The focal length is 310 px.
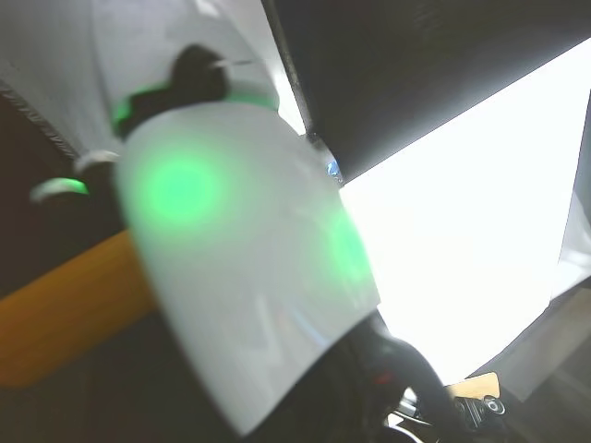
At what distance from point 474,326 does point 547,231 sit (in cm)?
21.3

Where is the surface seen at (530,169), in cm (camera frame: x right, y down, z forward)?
(31.7, -11.2, 42.3)

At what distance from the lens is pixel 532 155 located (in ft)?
1.340

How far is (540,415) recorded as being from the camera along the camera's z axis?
64.32 inches

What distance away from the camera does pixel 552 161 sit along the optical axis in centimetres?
43.0

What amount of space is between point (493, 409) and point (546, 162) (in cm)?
35.1

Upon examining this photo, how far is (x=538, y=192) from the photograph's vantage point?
1.510 feet

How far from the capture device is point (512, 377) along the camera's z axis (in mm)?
1587

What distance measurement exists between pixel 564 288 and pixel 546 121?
42.5cm

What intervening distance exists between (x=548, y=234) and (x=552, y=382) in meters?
1.678

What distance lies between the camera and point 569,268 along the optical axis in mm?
594

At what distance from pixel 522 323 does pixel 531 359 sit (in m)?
1.307

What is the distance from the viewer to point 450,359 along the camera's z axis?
595mm

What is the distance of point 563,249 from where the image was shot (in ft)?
1.872

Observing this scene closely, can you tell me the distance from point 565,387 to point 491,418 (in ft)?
6.416

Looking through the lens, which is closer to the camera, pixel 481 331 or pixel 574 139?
pixel 574 139

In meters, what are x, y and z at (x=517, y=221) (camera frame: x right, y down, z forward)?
(0.336, -0.044, 0.479)

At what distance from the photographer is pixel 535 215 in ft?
1.602

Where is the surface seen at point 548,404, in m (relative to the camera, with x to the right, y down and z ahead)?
(1.339, 0.866, 1.641)
